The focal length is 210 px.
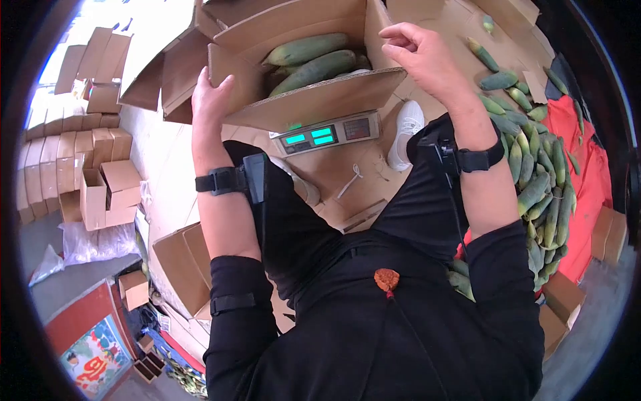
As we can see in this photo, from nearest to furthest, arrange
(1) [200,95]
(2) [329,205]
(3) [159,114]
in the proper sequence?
(1) [200,95] → (2) [329,205] → (3) [159,114]

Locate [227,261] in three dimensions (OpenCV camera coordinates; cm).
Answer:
(-14.2, 8.4, 25.0)

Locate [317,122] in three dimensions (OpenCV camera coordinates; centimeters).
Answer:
(-3.9, -22.7, 57.0)

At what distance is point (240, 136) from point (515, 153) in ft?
3.412

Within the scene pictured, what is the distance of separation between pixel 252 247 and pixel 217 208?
0.244ft

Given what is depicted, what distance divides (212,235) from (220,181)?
0.078 metres

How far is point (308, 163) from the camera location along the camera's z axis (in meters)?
0.694

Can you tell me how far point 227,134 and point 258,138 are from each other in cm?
12.4

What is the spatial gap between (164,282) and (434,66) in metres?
1.831

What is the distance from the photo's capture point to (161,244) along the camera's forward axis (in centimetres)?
53.6

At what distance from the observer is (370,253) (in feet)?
1.107

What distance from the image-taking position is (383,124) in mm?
642

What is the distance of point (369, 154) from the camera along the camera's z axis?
66.6cm

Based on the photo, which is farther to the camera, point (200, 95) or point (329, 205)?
point (329, 205)

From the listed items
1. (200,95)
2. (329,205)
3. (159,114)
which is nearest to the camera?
(200,95)

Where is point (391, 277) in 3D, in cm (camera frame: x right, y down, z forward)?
(8.3, 10.5, 25.7)

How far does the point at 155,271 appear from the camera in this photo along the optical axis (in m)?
1.080

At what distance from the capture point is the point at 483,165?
16.8 cm

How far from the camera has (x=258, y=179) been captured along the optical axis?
0.277 m

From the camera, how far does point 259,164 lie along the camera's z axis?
275 mm

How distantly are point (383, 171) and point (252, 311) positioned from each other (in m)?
0.589
